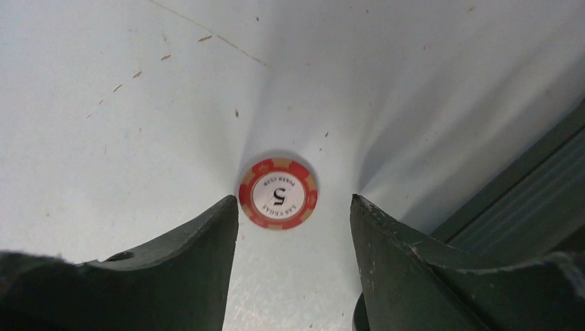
how far to the red-white chip from the fingertips
Roughly is fine.
=> 1 cm
